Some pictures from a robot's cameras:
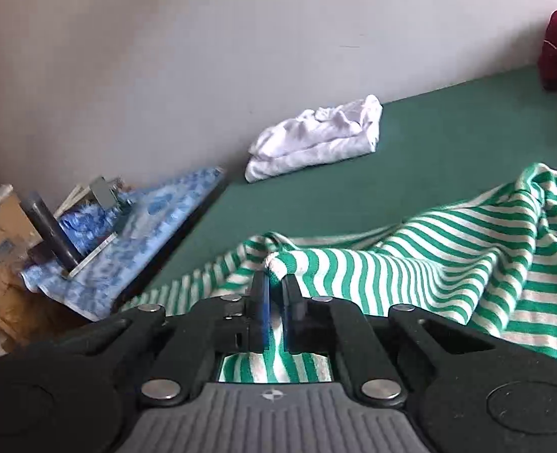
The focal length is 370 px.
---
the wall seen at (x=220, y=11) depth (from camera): 69.6 centimeters
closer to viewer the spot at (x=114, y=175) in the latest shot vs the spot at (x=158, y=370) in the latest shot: the spot at (x=158, y=370) in the latest shot
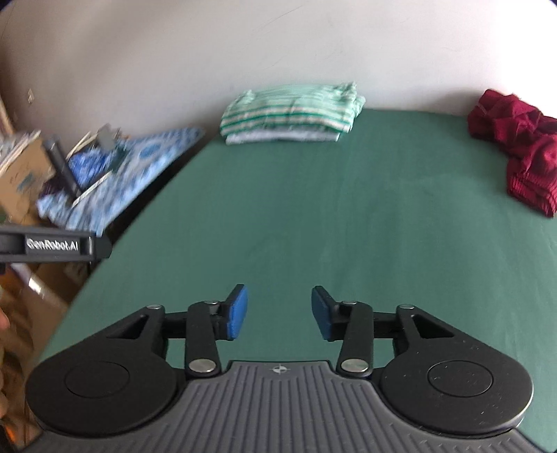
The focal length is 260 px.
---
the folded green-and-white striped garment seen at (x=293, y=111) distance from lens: 45.4 centimeters
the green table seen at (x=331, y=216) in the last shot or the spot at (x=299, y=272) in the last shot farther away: the green table seen at (x=331, y=216) in the last shot
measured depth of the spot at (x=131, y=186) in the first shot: 119.0 centimeters
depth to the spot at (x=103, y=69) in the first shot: 91.1 centimeters
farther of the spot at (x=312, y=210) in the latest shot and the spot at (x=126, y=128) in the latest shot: the spot at (x=126, y=128) in the latest shot
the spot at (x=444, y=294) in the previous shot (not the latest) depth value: 26.5 centimeters
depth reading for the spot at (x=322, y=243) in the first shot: 42.0 centimeters
